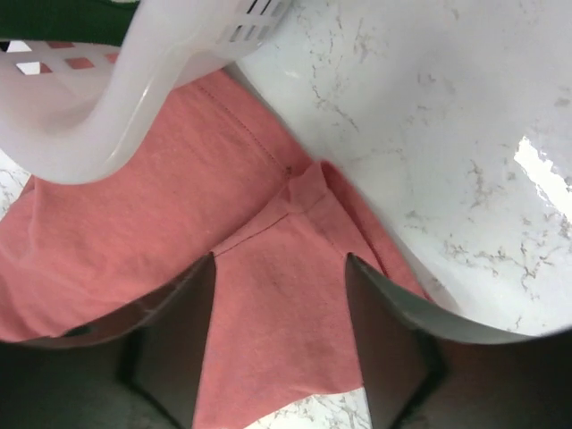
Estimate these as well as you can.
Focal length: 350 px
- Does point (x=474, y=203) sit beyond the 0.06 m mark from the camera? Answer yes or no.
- yes
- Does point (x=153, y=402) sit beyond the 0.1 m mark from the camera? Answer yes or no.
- no
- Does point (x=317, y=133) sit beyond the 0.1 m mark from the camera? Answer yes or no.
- yes
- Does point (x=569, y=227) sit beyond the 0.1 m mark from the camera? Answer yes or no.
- yes
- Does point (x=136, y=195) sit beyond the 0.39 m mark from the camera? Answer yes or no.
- no
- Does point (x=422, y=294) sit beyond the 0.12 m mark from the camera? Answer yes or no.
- yes
